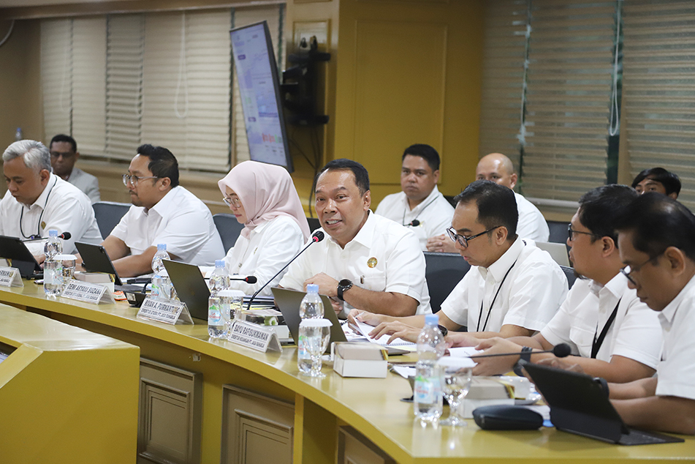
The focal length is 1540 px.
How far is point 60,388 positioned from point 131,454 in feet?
1.20

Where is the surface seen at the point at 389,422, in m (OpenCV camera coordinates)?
(0.09, 0.41, 3.35)

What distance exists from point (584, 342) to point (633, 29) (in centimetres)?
583

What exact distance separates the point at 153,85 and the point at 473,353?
11449 millimetres

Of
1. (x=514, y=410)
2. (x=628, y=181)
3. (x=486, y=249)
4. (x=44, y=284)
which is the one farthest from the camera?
(x=628, y=181)

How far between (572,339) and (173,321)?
1719 mm

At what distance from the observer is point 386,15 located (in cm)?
1063

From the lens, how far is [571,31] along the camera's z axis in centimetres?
1026

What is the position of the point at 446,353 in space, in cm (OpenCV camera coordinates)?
(28, 35, 441)

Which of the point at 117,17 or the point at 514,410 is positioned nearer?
the point at 514,410

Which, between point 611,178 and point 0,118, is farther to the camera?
point 0,118

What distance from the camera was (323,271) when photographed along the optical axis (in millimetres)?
6121

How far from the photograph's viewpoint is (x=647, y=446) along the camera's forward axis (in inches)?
124

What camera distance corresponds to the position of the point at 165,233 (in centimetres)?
776

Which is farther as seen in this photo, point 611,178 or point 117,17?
point 117,17

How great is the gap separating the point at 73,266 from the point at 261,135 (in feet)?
16.8

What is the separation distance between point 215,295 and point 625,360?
191cm

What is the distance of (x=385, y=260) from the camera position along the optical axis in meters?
5.93

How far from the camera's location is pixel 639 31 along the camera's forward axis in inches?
380

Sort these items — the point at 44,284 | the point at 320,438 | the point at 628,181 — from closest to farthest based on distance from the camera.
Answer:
the point at 320,438, the point at 44,284, the point at 628,181

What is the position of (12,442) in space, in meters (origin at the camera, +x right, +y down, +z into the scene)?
(-0.89, 0.56, 4.12)

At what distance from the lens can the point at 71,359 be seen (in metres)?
4.25

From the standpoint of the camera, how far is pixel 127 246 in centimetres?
839
